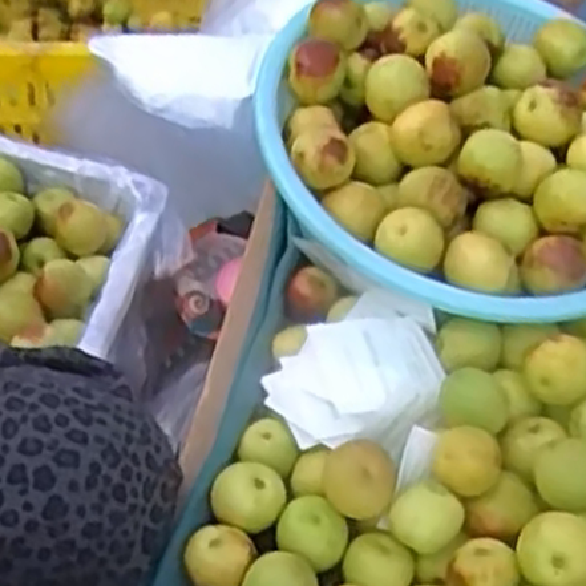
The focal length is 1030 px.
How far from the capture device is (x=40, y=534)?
0.468 meters

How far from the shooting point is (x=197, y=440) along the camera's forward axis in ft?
1.857

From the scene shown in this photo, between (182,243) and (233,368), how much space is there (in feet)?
0.910

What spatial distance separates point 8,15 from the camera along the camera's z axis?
49.24 inches

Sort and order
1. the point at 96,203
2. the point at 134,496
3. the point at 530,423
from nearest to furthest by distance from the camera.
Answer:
the point at 134,496, the point at 530,423, the point at 96,203

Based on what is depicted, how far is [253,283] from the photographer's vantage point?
645mm

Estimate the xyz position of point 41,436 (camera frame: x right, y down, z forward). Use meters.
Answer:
(-0.118, 0.067, 0.479)

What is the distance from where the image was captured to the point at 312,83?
0.630m

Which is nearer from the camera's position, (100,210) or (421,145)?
(421,145)

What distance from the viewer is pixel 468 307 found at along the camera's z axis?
56.7cm

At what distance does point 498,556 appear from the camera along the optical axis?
0.498 meters

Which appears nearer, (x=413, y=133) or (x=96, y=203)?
(x=413, y=133)

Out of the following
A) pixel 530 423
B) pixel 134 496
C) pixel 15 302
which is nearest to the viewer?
pixel 134 496

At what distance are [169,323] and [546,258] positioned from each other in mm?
376

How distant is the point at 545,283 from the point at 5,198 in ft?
1.503

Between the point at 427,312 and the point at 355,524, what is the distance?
0.136 m

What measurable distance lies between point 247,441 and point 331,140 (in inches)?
6.90

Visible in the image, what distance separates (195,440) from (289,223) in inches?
6.27

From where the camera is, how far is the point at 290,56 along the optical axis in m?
0.640

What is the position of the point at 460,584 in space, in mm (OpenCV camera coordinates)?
(80, 139, 498)

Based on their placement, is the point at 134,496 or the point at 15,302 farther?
the point at 15,302

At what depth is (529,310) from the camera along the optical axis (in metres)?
0.569

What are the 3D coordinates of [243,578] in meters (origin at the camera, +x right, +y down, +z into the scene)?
(-0.024, 0.139, 0.503)
